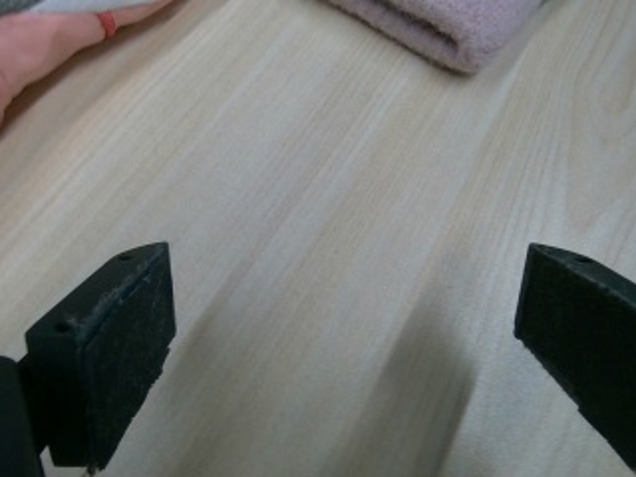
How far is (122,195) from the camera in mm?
127

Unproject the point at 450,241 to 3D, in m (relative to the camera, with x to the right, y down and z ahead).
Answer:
(0.039, 0.001, 0.130)

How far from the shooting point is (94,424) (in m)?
0.060

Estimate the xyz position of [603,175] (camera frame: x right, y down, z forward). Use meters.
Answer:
(0.094, -0.021, 0.144)

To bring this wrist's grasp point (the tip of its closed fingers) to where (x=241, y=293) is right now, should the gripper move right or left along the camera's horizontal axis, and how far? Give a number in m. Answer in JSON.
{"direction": "left", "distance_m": 0.028}

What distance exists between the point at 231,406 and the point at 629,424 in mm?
81

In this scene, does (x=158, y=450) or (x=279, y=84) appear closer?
(x=158, y=450)

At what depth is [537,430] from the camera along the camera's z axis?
0.111 metres

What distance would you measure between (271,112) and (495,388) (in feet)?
0.350

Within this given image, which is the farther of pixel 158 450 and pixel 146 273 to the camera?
pixel 158 450

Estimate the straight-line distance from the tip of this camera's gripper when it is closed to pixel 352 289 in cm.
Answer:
1.0

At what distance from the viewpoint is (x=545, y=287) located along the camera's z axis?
88 mm

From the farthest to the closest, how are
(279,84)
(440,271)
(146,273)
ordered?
(279,84), (440,271), (146,273)

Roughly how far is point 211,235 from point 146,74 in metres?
0.065

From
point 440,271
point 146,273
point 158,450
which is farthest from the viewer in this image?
point 440,271

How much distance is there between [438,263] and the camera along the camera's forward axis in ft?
0.415

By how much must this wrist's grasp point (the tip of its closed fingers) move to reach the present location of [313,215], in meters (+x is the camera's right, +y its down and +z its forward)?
(-0.009, -0.014, 0.016)

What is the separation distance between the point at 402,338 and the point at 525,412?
0.036 metres

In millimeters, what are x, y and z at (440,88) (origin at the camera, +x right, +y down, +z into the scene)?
(43, -53, 153)

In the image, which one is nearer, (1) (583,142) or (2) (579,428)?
(2) (579,428)

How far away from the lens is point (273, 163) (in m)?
0.135

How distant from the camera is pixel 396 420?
0.357 ft

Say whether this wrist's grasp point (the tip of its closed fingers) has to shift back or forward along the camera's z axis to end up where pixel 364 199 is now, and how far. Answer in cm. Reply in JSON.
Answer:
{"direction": "forward", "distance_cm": 1.9}

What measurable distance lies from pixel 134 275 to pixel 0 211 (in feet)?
0.256

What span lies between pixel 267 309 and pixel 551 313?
0.068 metres

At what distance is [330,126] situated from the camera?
0.468ft

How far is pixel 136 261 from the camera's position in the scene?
7.8 cm
